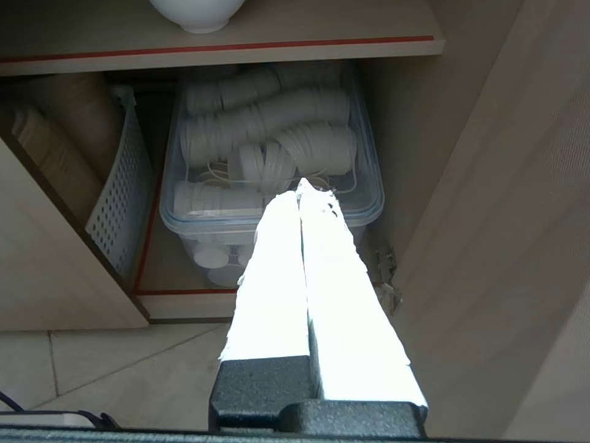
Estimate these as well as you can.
Prompt: How much distance separates the camera from the point at (158, 151)?
Response: 81.3 centimetres.

Prompt: When you look at this picture and think about how far things are from the camera, which would you say is nearer, the point at (337, 68) or the point at (485, 307)?
Response: The point at (485, 307).

Prompt: Quick one: the point at (241, 45) nearer the lens than the point at (496, 284)?
Response: No.

Prompt: is the point at (108, 171) further away than 90 centimetres from cam
Response: No.

Prompt: The point at (108, 171) is how far from the point at (337, 68)?
Response: 43.3 centimetres.

Prompt: distance from camera to the point at (455, 103)?
Response: 38.4 centimetres.

